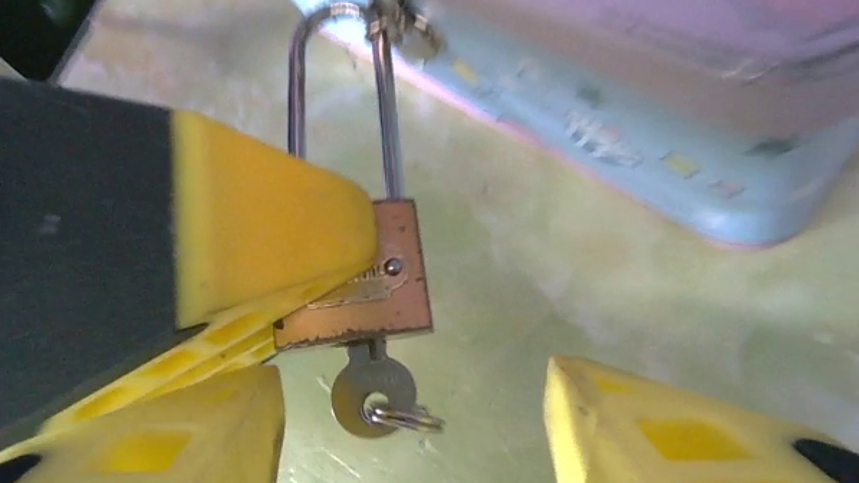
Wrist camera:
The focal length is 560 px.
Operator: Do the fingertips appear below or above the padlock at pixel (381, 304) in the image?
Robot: below
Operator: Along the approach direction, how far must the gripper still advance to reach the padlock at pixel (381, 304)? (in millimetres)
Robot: 14 mm
